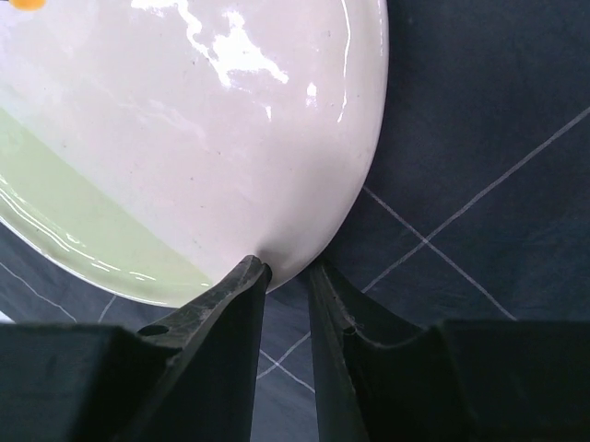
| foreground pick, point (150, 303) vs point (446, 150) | Point (446, 150). |
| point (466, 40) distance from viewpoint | 10.6 centimeters. |
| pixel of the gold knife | Not in view. |
